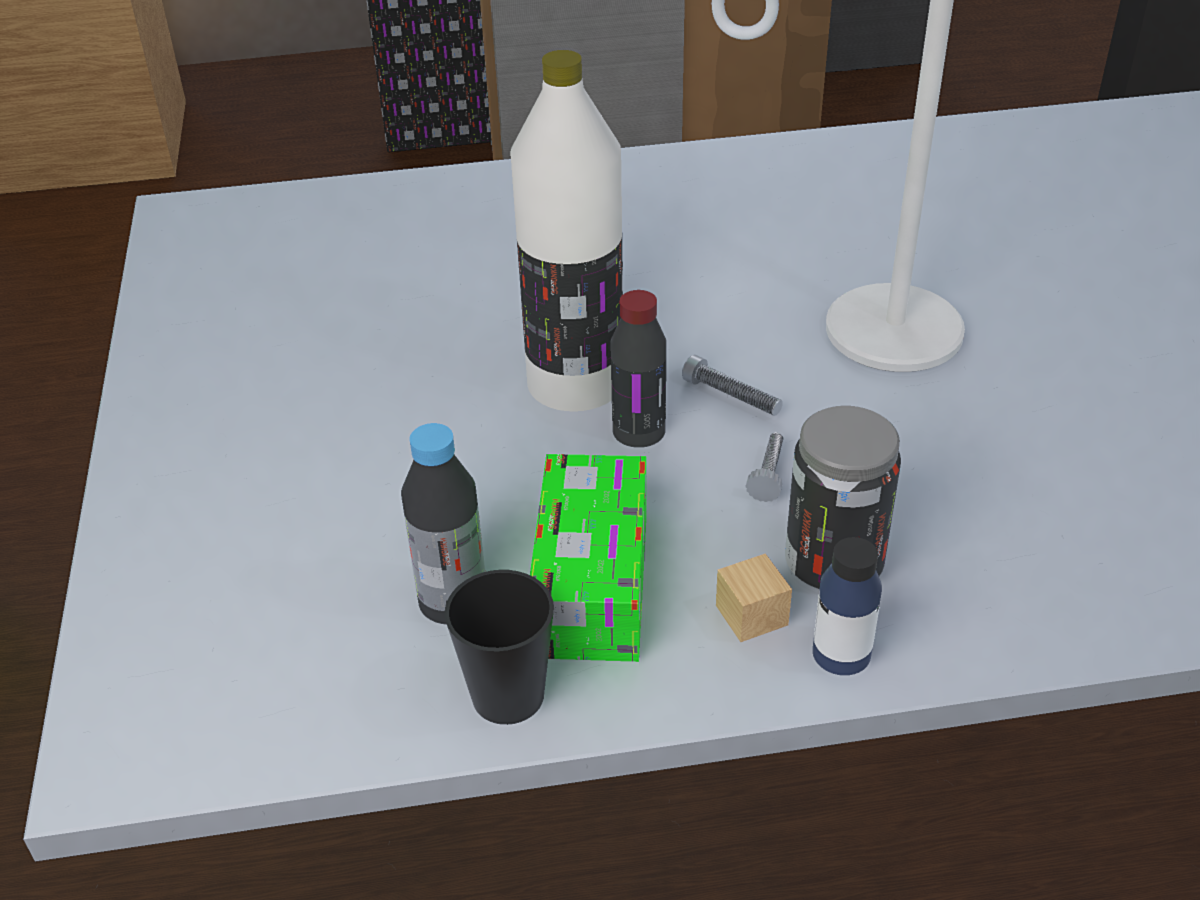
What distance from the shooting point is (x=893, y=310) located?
50.32 inches

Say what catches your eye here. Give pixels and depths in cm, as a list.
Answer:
- bottle [638,372]: 113.5 cm
- bolt [766,476]: 111.6 cm

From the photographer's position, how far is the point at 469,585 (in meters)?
0.952

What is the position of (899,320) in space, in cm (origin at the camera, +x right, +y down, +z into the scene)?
(27.6, -11.9, 128.4)

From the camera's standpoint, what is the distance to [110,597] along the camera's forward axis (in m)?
1.071

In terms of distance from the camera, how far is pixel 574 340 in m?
1.175

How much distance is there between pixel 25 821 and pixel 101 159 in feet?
5.885

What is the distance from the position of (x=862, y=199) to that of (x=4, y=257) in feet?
7.406

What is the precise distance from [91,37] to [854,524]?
2.621 meters

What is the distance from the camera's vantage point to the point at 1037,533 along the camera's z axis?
1101 mm

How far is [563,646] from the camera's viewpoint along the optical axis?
3.295 ft

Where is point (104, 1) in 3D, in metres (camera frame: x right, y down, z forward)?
(-1.074, -0.972, 3.017)

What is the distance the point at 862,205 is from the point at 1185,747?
105.5cm

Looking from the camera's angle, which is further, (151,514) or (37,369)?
(37,369)

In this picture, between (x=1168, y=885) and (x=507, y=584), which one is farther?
(x=1168, y=885)

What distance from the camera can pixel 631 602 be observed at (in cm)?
97.0

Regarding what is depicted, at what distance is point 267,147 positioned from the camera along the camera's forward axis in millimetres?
3416

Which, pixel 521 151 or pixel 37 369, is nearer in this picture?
pixel 521 151
